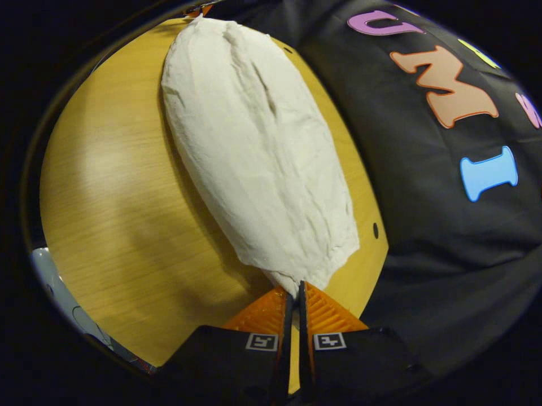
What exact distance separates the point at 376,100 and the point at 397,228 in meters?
0.549

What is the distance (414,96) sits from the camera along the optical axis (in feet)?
1.123

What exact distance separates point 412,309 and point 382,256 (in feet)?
1.195

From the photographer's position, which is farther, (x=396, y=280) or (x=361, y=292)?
(x=396, y=280)

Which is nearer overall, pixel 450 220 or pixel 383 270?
pixel 450 220

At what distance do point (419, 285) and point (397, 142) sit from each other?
0.707 metres

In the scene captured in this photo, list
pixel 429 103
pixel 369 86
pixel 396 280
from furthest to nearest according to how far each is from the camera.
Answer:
1. pixel 396 280
2. pixel 369 86
3. pixel 429 103

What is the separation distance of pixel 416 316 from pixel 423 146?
750 mm

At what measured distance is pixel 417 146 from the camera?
40.9cm

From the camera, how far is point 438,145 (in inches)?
13.86

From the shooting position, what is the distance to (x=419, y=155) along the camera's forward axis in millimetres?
415

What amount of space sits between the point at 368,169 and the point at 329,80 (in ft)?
1.470

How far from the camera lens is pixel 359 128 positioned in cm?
54.4

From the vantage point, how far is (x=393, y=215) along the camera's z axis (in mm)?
557

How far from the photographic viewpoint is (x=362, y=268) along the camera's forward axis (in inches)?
14.17

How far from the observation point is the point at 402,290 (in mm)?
563

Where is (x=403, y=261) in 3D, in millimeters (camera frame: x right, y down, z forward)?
(547, 279, 568)

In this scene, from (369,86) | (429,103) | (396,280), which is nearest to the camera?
(429,103)

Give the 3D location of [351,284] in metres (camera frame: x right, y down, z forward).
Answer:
(0.158, 0.189, 0.305)

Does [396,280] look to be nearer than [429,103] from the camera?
No

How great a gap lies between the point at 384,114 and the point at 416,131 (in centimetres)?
12.8

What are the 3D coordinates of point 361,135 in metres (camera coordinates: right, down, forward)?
(0.316, -0.282, 0.547)

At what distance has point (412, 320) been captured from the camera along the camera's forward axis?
40.3 centimetres
